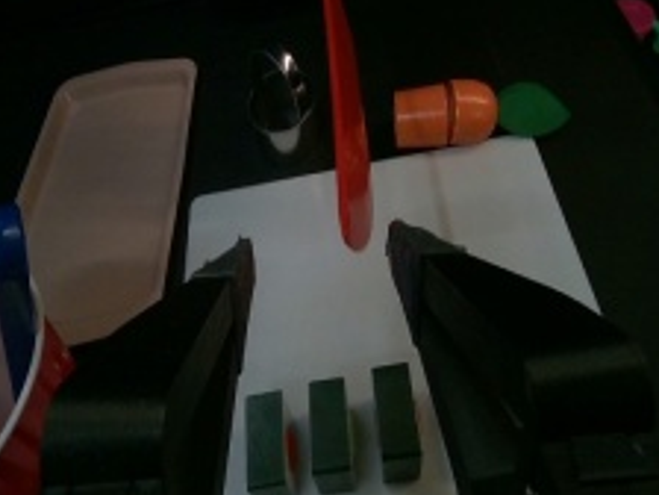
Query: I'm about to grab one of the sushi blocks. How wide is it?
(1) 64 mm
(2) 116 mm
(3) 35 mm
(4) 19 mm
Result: 4
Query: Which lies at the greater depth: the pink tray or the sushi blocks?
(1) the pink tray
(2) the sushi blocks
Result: 1
